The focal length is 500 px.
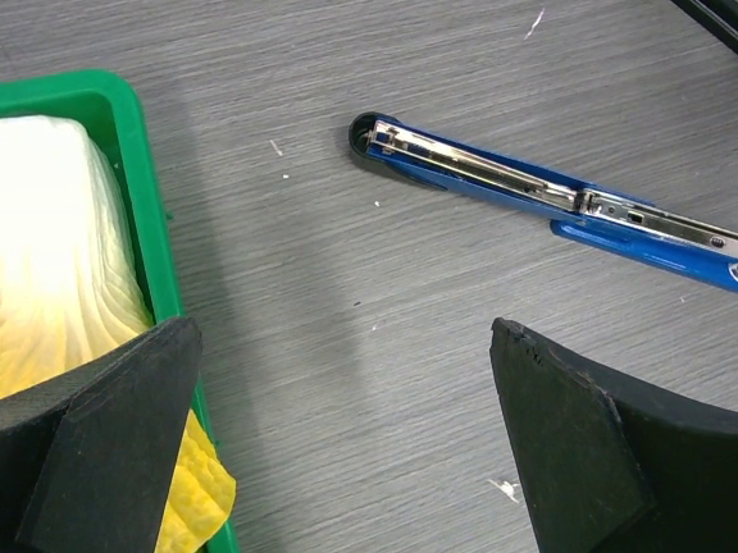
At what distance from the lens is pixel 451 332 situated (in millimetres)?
302

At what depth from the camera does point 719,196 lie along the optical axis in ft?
1.111

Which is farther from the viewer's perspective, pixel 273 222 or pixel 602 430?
pixel 273 222

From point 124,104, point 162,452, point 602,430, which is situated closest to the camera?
point 602,430

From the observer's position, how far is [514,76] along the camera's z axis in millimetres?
319

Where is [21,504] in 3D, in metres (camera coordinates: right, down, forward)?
(-0.048, 0.031, 0.067)

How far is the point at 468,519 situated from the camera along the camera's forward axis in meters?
0.297

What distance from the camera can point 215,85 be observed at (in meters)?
0.286

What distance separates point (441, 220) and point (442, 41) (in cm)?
11.3

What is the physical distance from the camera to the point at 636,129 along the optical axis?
331 millimetres

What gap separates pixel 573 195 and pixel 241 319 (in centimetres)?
20.5

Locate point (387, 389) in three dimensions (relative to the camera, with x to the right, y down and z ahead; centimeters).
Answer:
(1.1, 6.6, 29.3)

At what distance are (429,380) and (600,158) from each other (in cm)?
18.1

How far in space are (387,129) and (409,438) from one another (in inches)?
6.91

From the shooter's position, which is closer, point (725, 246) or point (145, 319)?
point (145, 319)

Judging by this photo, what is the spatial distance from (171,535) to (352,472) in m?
0.136

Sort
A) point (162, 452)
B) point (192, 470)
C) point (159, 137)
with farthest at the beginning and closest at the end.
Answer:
point (159, 137), point (192, 470), point (162, 452)

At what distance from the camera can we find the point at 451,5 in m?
0.314

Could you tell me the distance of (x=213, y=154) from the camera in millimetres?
284

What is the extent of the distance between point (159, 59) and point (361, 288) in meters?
0.176

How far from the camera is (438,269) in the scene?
0.302m

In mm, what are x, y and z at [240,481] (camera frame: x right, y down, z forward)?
(-71, 114, 276)

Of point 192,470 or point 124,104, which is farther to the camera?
point 124,104
